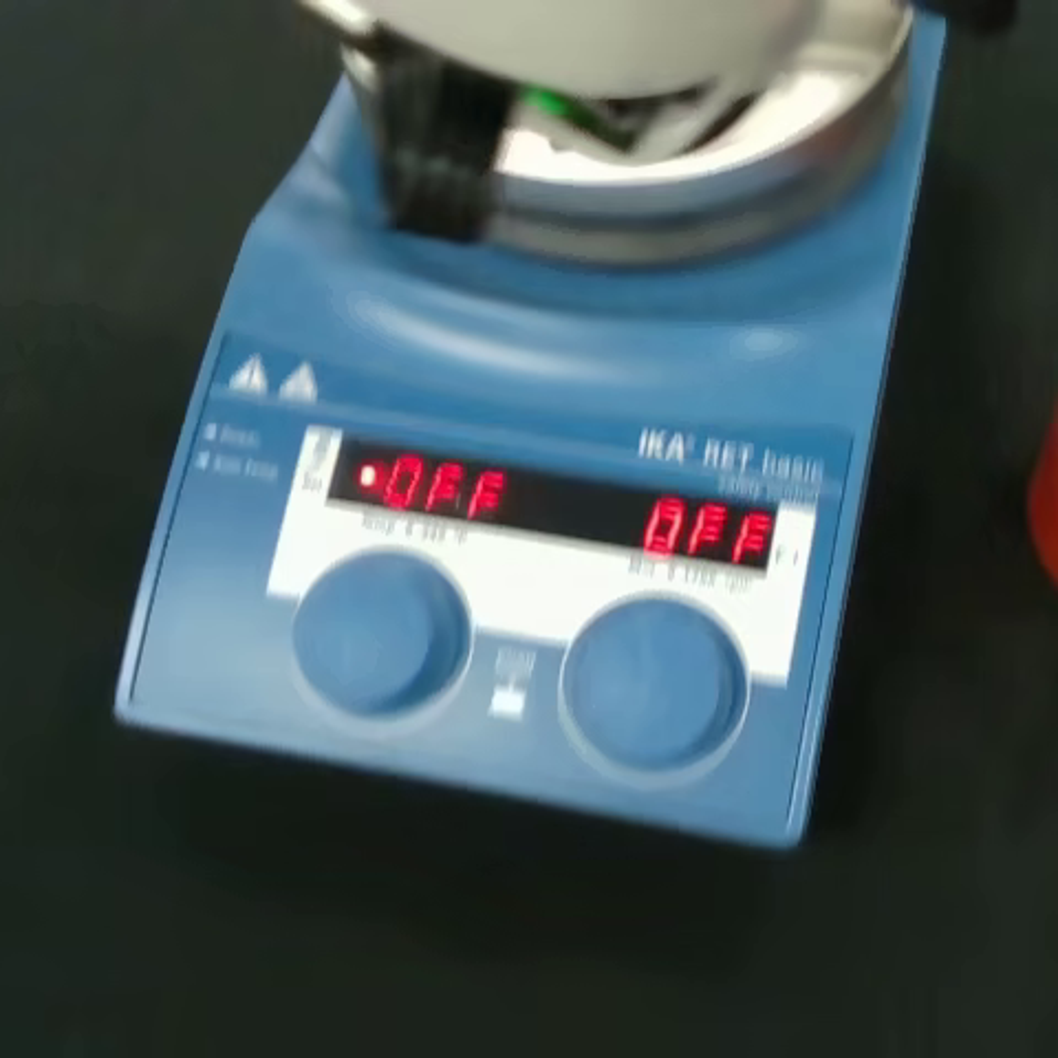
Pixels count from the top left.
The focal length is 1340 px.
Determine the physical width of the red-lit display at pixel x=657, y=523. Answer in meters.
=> I'd put it at 0.013 meters.
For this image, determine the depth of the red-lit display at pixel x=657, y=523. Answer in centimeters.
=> I'd estimate 29.7 centimeters.
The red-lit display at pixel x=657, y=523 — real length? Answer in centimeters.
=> I'd put the red-lit display at pixel x=657, y=523 at 9.9 centimeters.
